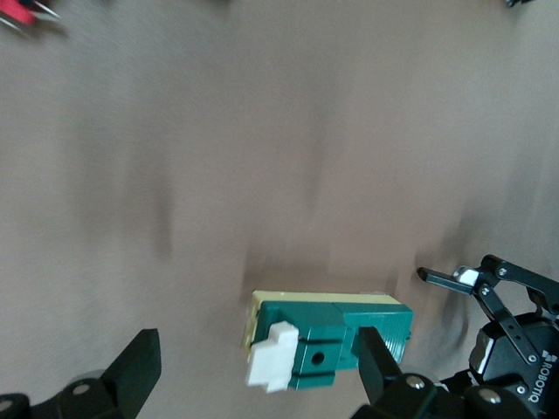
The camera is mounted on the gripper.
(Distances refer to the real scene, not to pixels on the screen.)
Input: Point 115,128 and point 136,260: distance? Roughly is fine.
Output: Around 7cm.
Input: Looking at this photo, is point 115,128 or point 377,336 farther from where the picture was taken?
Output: Point 115,128.
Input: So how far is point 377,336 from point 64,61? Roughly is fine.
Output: Around 19cm.
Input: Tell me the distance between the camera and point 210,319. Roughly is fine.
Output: Around 21cm.
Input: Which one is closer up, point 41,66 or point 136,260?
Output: Point 41,66.
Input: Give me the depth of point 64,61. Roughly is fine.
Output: Around 16cm.
